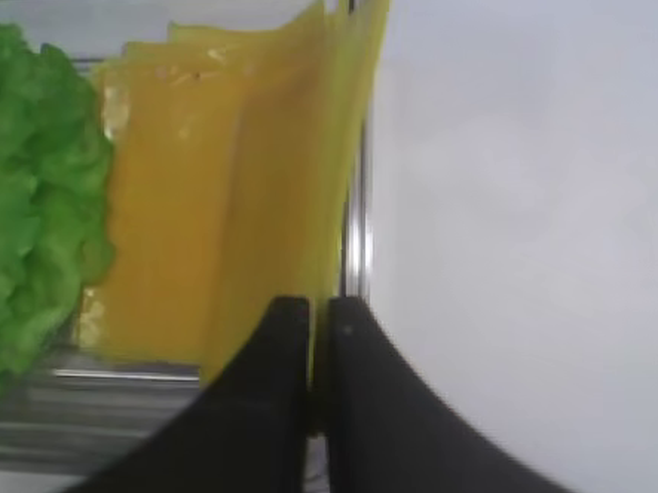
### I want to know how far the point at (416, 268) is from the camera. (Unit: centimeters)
22.6

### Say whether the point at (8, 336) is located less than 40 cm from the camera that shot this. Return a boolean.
true

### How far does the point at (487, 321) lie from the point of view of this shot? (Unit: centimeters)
22.1

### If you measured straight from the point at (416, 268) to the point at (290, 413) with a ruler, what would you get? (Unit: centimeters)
14.7

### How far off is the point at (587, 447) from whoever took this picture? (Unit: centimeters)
21.3

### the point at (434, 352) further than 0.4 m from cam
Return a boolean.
false

